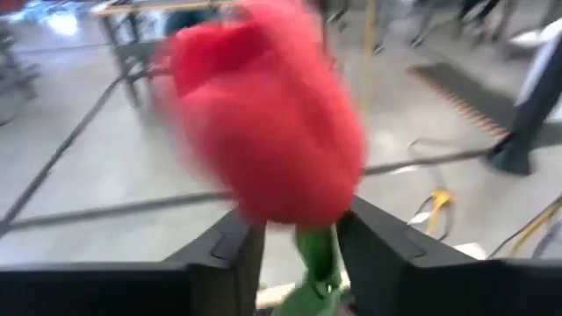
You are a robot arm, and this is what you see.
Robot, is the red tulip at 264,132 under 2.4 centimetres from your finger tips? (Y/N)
N.
